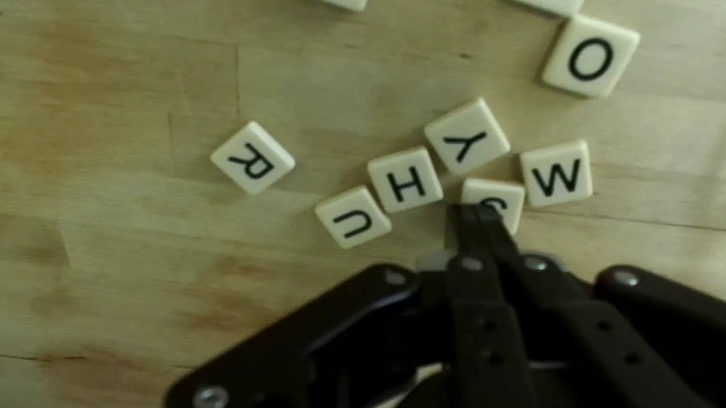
Q: How far from the camera would you say the spot at (147, 255) is?
A: 19.5cm
Q: How far back from the lens is the spot at (13, 182)?
A: 18.0cm
Q: how far away is the spot at (304, 290) from the camera in this shot
A: 20.0cm
Q: If I'm looking through this camera, how far away is the spot at (224, 2)?
A: 14.1cm
Q: Which one is deeper in the image, the spot at (63, 157) or the spot at (3, 306)?
A: the spot at (3, 306)
